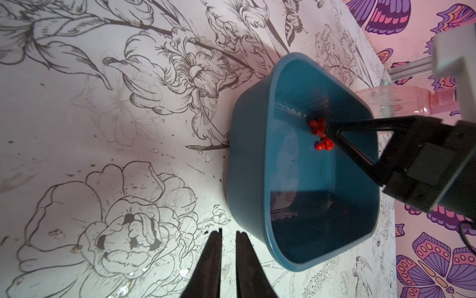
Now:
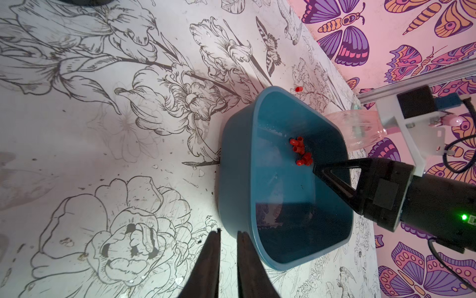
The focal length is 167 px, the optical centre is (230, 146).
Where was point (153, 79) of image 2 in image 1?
[150, 47]
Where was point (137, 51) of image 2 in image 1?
[128, 12]
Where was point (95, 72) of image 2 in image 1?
[77, 37]
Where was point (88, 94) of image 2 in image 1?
[71, 65]
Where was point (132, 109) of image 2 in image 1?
[125, 84]
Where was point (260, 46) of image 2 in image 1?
[278, 8]
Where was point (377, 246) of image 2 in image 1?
[397, 235]
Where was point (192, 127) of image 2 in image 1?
[196, 105]
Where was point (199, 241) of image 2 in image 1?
[206, 232]
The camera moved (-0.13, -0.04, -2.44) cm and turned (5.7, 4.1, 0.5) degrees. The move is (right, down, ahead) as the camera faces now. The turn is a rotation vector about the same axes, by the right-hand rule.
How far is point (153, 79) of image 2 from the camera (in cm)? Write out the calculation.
Match in image 1: (150, 47)
Lens distortion: small, but non-square pixels can throw off triangulation
Estimated depth ≈ 16.3 cm
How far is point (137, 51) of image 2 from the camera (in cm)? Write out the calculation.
Match in image 1: (128, 12)
Lens distortion: small, but non-square pixels can throw off triangulation
Estimated depth ≈ 15.7 cm
